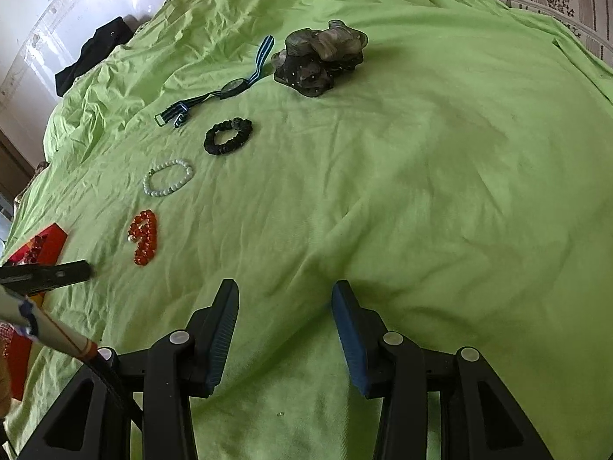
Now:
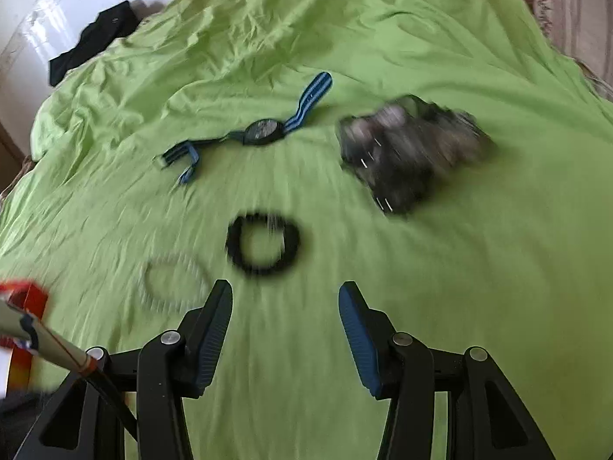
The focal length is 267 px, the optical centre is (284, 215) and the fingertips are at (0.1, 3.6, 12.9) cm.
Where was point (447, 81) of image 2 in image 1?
[357, 22]
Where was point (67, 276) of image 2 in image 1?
[85, 214]
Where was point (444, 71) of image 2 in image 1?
[355, 16]
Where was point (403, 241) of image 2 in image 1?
[316, 106]
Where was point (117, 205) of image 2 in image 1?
[126, 155]
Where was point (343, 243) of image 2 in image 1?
[278, 120]
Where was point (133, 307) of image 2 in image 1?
[138, 200]
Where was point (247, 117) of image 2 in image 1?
[223, 82]
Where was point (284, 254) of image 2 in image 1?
[242, 136]
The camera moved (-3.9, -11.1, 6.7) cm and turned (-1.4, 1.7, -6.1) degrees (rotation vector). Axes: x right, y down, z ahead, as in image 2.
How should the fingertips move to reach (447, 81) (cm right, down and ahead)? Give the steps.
Same point in image 1: (357, 22)
Lens distortion: too large to triangulate
Estimated depth: about 18.4 cm
Right of the camera: about 14.5 cm
Down from the camera: about -12.0 cm
From the fingertips = (right, down, depth) - fingertips = (14.5, -12.0, 18.4) - (0.1, 3.6, 12.9) = (14.4, -15.6, 5.5) cm
Between the fingers? no
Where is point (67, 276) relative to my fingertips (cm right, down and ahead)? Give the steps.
Same point in image 1: (85, 214)
Lens distortion: too large to triangulate
Estimated depth: about 22.4 cm
Right of the camera: about -24.8 cm
Down from the camera: about 6.9 cm
From the fingertips = (right, down, depth) - fingertips = (-24.8, 6.9, 22.4) - (0.1, 3.6, 12.9) = (-24.9, 3.3, 9.5) cm
Between the fingers? no
